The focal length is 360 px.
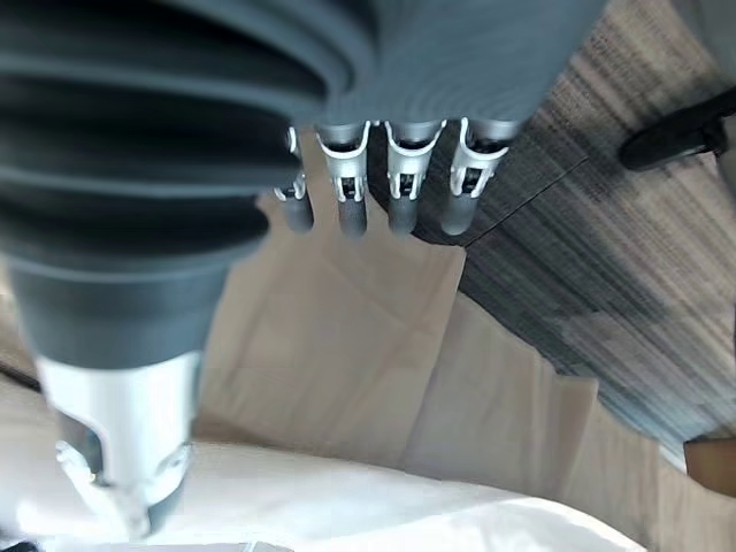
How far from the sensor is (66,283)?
0.062 m

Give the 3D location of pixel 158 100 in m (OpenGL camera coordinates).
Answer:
(-0.029, 0.029, -0.054)

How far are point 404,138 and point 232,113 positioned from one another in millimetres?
81

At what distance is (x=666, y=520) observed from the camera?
656 millimetres

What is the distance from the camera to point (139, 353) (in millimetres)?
69

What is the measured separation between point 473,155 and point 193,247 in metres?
0.111

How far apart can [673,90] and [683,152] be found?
0.088m

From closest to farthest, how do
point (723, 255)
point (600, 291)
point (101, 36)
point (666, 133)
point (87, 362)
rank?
point (101, 36) < point (87, 362) < point (666, 133) < point (723, 255) < point (600, 291)

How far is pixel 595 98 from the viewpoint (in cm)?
49.0

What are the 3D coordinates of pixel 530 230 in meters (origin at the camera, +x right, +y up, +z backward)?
(0.334, 0.122, -0.671)

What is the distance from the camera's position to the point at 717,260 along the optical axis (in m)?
0.607

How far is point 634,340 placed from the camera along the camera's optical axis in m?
0.806

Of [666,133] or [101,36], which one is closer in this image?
[101,36]

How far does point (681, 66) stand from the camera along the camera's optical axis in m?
0.431

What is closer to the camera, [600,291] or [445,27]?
[445,27]

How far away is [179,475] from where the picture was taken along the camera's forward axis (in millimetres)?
93

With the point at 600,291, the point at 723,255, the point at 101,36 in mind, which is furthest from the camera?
the point at 600,291

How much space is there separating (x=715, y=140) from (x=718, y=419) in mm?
808

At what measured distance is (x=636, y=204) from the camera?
1.902 ft

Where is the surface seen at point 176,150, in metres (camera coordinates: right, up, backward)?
(-0.027, 0.023, -0.057)

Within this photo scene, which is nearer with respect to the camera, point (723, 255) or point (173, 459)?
point (173, 459)

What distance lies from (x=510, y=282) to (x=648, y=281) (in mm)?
236

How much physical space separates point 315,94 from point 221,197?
0.026 metres
